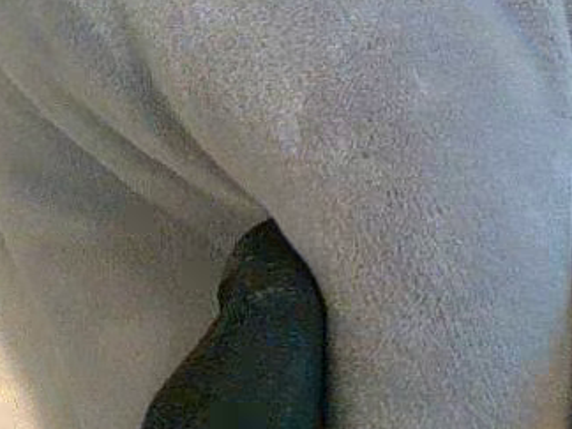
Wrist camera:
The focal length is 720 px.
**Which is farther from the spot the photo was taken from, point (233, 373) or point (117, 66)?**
point (117, 66)

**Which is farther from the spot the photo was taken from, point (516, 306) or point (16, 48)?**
point (16, 48)

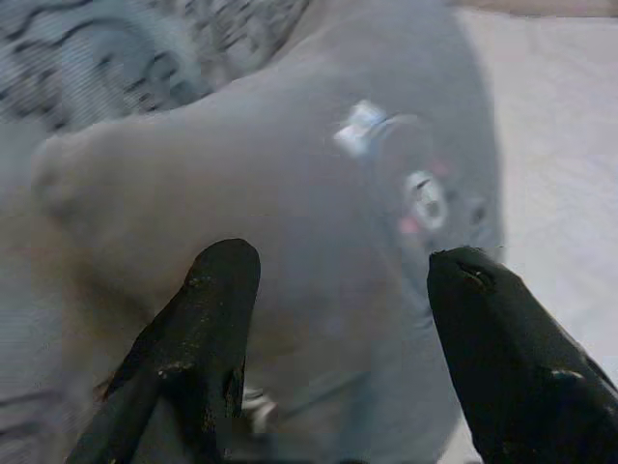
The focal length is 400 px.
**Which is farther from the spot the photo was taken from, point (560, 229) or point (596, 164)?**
point (596, 164)

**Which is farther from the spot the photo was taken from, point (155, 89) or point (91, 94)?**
point (155, 89)

